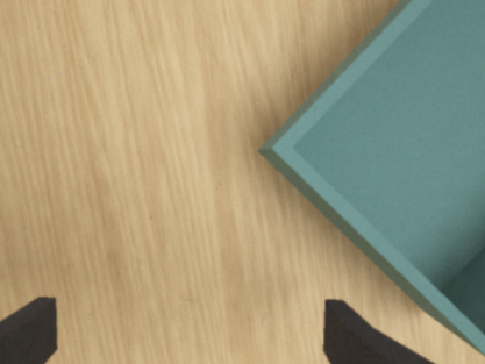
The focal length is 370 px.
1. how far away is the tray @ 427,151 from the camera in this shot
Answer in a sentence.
The distance from the camera to the tray @ 427,151 comes out to 15.8 centimeters.
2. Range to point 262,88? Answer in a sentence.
The estimated depth of point 262,88 from the camera is 15.5 centimeters.
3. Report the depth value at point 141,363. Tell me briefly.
In camera coordinates, point 141,363 has a depth of 15.8 centimeters.
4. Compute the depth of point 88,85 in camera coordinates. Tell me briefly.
The z-distance from the camera to point 88,85 is 15.0 centimeters.
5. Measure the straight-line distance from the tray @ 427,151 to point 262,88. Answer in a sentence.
The actual distance between the tray @ 427,151 and point 262,88 is close to 7.4 centimeters.
